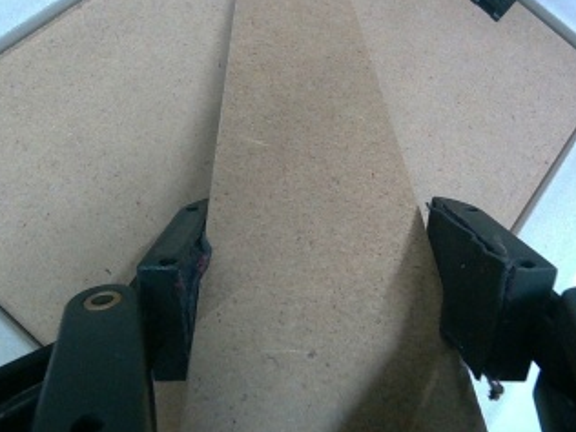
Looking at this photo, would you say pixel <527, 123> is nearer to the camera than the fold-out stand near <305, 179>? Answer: No
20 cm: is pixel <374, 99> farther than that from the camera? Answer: No
